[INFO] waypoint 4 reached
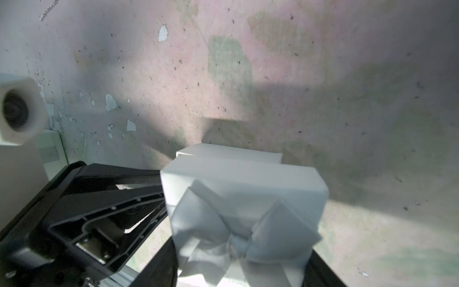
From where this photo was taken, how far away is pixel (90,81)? Around 18.4 cm
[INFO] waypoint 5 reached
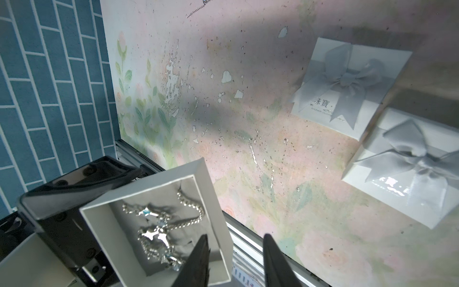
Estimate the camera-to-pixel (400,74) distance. Around 15.3 cm
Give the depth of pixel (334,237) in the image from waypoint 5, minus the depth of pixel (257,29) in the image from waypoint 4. 11.7 cm
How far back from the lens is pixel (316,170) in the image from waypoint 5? Around 21.6 cm
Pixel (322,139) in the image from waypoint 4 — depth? Around 10.7 cm
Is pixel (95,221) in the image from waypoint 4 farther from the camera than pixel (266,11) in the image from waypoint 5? No
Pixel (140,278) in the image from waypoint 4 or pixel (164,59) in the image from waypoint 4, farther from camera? Pixel (164,59) in the image from waypoint 4
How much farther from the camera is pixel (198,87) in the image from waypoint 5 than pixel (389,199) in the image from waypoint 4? 21.0 cm
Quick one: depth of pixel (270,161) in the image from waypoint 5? Around 25.4 cm
